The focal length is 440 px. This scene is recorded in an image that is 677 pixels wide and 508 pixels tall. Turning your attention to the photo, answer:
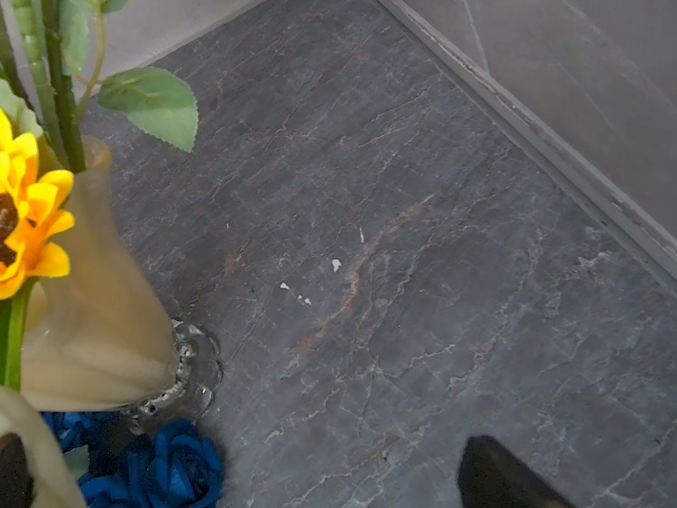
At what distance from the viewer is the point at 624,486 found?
0.305 m

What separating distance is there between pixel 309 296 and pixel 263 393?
8.0 centimetres

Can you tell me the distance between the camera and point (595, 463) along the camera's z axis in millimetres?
310

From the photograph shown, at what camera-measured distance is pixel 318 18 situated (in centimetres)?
52.7

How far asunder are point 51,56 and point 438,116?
14.40 inches

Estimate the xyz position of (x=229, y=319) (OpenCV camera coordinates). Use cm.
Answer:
(-9.6, 5.1, 37.3)

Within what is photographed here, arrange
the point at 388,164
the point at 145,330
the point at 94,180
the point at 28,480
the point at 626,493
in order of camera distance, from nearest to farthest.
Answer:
the point at 28,480, the point at 94,180, the point at 145,330, the point at 626,493, the point at 388,164

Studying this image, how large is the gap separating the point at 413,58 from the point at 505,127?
0.115 metres

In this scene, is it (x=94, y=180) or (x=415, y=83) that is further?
(x=415, y=83)

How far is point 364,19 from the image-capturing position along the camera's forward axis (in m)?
0.514

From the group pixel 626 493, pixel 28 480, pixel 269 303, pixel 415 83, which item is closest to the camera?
pixel 28 480

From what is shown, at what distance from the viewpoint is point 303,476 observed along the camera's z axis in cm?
32.0

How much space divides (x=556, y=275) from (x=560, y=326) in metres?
0.036

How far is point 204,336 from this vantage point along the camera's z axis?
0.368 meters

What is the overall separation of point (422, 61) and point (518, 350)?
11.14 inches

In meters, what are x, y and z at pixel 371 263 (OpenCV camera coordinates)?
(0.024, 0.005, 0.380)

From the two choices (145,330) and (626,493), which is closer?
(145,330)

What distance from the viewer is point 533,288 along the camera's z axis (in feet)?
1.178

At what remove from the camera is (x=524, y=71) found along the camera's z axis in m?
0.461

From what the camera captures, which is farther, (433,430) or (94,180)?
(433,430)

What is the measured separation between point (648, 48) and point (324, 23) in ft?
1.047

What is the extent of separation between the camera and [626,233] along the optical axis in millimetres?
367

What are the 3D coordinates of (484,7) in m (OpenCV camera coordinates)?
(0.144, -0.234, 0.458)
